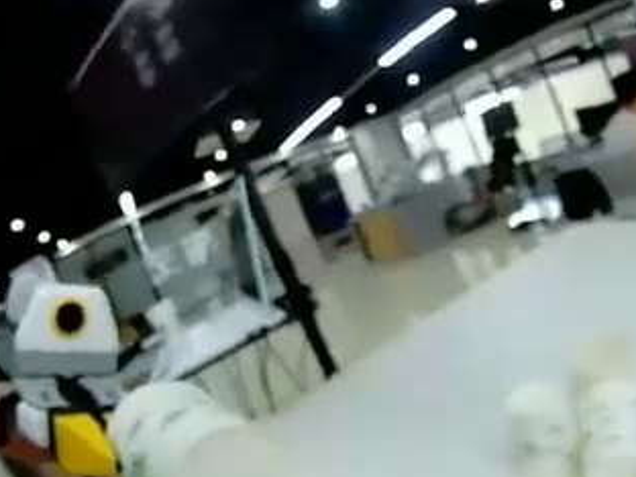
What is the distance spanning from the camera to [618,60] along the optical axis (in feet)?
12.89

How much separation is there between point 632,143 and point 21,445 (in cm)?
223.9

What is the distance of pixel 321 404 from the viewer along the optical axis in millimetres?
665

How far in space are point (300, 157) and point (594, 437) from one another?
5.34m

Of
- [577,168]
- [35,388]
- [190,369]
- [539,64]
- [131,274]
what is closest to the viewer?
[35,388]

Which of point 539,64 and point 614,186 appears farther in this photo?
point 539,64

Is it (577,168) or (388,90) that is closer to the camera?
(577,168)

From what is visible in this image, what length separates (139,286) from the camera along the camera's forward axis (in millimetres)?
5335

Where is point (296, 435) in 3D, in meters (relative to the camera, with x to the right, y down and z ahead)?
(-0.035, 0.288, 0.591)

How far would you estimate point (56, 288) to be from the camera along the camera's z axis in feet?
0.86

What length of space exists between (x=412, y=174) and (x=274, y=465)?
5.34 m

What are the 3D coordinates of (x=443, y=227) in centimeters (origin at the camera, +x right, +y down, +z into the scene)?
(151.0, -16.2, 511.4)

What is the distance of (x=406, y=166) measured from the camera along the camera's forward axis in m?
5.30

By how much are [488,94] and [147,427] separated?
5.66m

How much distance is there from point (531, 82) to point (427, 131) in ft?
4.91

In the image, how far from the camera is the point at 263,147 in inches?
216.93

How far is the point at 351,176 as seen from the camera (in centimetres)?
540.6

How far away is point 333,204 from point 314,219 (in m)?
0.29

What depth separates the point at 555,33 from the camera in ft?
14.51

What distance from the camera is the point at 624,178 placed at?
1.76 metres

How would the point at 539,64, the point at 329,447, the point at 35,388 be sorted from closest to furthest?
1. the point at 35,388
2. the point at 329,447
3. the point at 539,64

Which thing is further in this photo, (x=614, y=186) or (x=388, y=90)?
(x=388, y=90)

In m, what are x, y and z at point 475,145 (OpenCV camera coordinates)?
(1.939, -1.222, 5.116)
